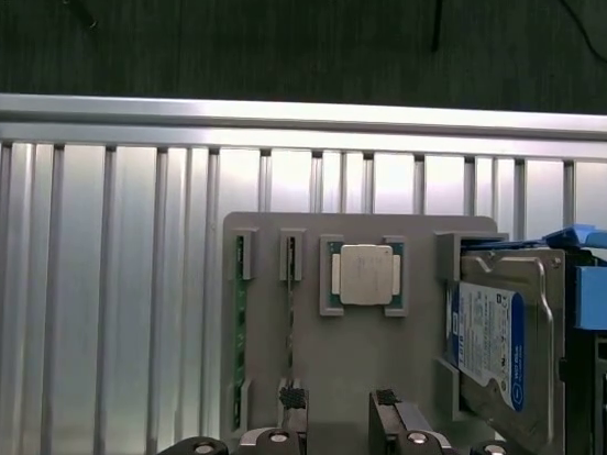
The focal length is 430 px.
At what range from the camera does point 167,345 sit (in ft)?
1.07

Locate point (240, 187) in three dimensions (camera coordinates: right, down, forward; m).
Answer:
(-0.048, -0.030, 0.334)

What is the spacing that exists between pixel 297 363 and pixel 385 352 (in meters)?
0.07

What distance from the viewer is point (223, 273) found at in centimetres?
32.7

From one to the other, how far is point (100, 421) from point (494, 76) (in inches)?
49.30

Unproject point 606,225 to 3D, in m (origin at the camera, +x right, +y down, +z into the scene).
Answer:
(0.241, -0.001, 0.333)

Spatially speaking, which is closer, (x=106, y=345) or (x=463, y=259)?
(x=463, y=259)

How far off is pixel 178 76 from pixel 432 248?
3.454 feet

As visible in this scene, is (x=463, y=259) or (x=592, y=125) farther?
(x=592, y=125)

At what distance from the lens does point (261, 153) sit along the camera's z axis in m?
0.34

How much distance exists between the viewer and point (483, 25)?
3.978 feet

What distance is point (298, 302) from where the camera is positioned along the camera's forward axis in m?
0.32

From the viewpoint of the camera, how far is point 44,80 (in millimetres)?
1190

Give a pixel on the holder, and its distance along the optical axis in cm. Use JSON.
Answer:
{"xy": [348, 356], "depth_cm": 31.9}

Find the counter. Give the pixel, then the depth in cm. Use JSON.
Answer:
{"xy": [99, 301], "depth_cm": 32.7}

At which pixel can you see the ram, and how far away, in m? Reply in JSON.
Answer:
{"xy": [289, 323], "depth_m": 0.316}

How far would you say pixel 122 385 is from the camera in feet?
1.06

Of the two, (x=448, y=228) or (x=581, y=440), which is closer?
(x=581, y=440)

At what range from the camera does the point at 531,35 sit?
1213mm

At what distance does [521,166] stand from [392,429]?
294 mm
